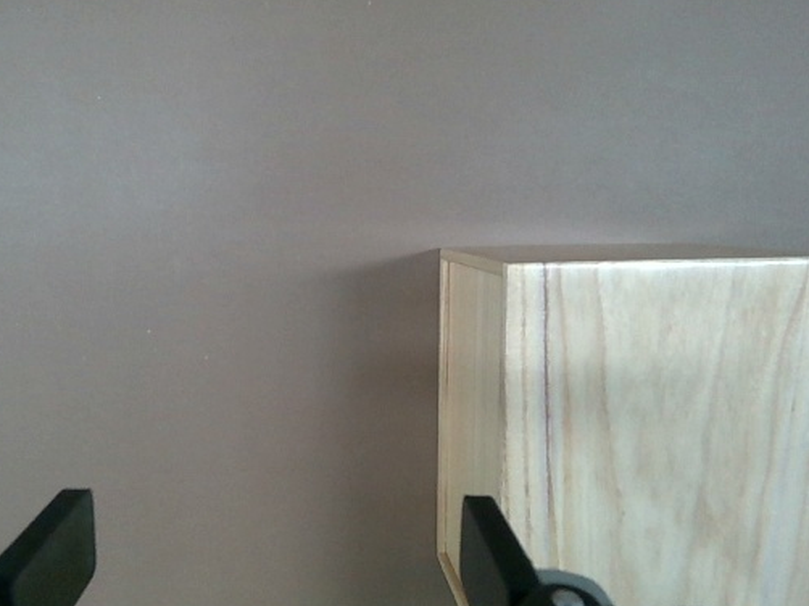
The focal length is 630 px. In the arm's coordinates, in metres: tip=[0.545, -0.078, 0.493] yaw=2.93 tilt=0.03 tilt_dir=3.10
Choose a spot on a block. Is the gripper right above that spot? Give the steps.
Block: pixel (632, 392)
Spot straight below the gripper: (295, 315)
Offset right in the picture ~ 0.252 m
Offset up in the picture ~ -0.039 m
Picture right, in the arm's axes = (cos(yaw), sin(yaw)) = (cos(2.93), sin(2.93)) = (-0.978, 0.210)
Picture up, in the arm's axes = (-sin(yaw), cos(yaw)) = (-0.210, -0.978)
Move = offset right * picture right + offset up * picture up = 0.252 * (-0.978, 0.210) + (-0.039) * (-0.210, -0.978) = (-0.238, 0.091) m
Target = tip + move = (0.545, -0.078) + (-0.238, 0.091) = (0.307, 0.013) m
Length of the move = sqrt((-0.238)**2 + 0.091**2) = 0.255 m
Lined up (within 0.02 m)? 0.255 >= 0.02, so no
